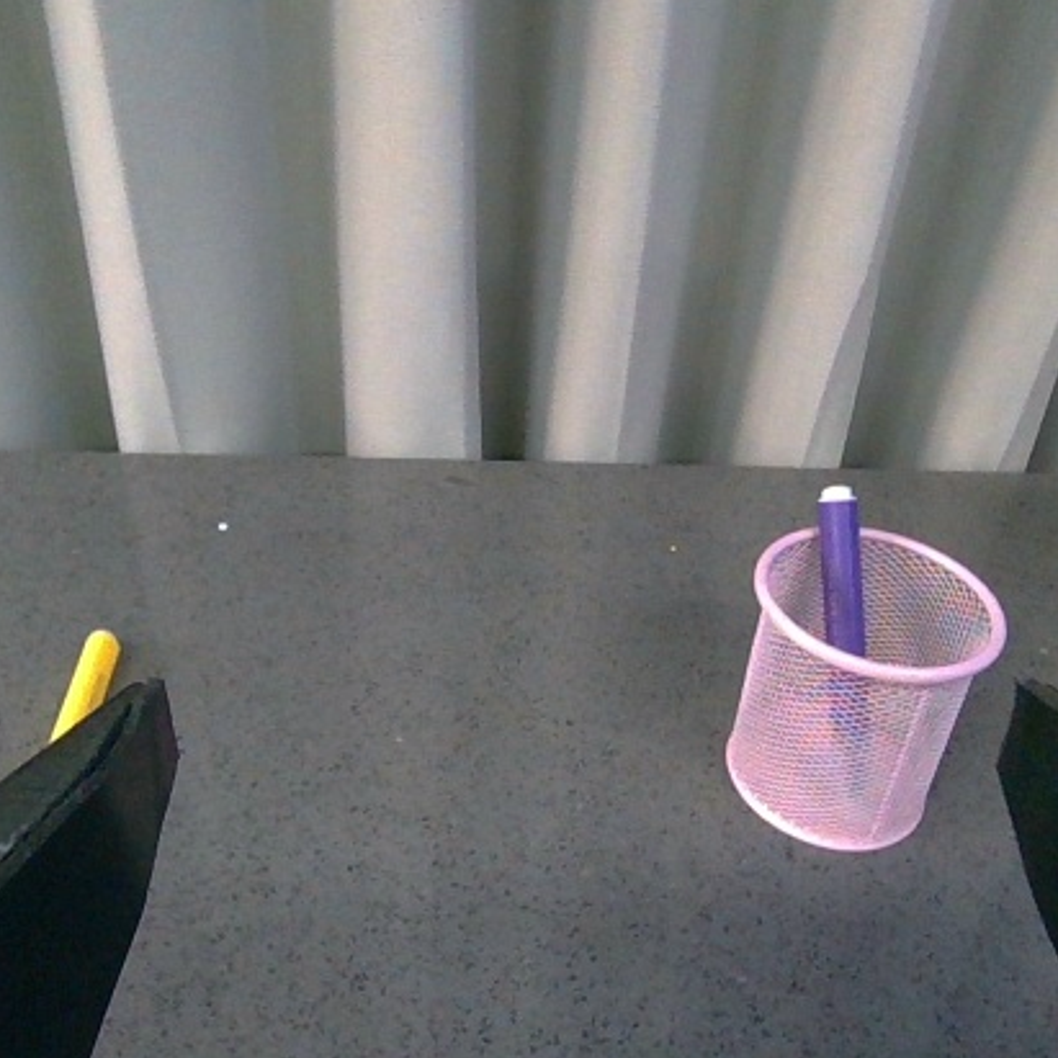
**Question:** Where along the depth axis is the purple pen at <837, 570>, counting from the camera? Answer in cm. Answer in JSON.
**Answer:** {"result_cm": 40}

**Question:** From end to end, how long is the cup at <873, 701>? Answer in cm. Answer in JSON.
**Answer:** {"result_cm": 13}

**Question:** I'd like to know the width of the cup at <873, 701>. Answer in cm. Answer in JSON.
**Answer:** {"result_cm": 8}

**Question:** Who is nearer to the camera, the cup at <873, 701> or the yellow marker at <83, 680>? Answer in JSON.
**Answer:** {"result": "cup"}

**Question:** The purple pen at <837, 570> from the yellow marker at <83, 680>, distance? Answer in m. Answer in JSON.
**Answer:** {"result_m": 0.32}

